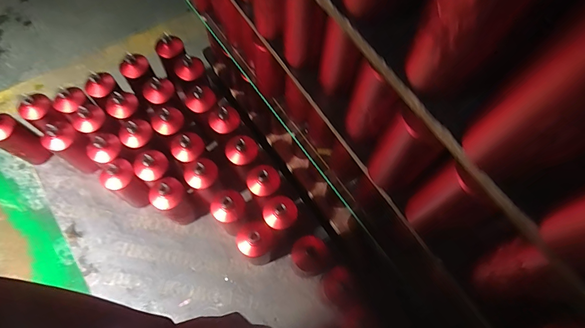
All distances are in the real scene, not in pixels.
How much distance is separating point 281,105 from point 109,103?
45.8 cm

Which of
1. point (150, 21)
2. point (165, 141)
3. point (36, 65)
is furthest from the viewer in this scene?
point (150, 21)

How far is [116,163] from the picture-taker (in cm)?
88.9

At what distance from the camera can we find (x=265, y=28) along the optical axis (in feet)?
2.16

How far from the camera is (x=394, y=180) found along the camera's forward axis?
0.53 metres

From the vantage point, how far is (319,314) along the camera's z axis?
35.25 inches

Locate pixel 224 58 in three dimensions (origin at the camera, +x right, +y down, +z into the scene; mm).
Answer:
(-224, -346, 1143)

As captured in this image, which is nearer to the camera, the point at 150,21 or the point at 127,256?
the point at 127,256

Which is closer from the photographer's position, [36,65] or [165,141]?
[165,141]

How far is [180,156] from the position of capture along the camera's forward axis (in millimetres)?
901

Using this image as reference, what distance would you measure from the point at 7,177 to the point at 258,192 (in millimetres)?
865

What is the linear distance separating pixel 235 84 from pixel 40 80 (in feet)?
2.40

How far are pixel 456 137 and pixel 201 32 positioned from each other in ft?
4.39

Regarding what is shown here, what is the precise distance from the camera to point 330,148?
32.29 inches

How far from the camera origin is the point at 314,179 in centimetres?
104.7

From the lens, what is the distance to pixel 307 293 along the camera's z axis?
92.5 cm

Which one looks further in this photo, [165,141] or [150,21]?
[150,21]

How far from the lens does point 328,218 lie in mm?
994

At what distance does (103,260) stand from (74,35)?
1.11 metres

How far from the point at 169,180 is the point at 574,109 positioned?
31.80 inches

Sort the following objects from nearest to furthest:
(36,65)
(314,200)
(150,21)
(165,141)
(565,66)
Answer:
(565,66), (165,141), (314,200), (36,65), (150,21)

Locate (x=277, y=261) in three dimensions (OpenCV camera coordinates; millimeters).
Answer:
(-42, 270, 964)

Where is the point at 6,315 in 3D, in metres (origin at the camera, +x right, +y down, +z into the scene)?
(-0.270, 0.144, 0.329)
